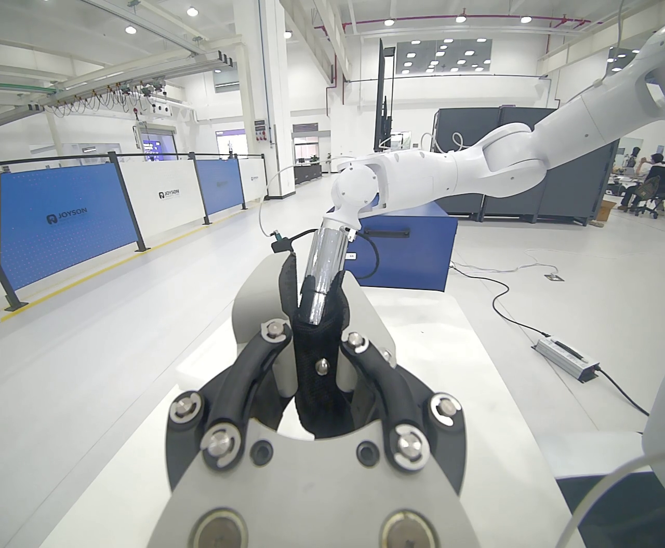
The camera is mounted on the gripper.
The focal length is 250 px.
Q: Which one is closer to the lens, the chrome barrel at (325, 270) or the point at (194, 246), in this image?
A: The chrome barrel at (325, 270)
Q: How much more distant from the viewpoint is the point at (121, 185) than the point at (195, 400)?
A: 9.1 feet
Q: What's the camera's distance to the point at (550, 238)?
A: 9.9 feet
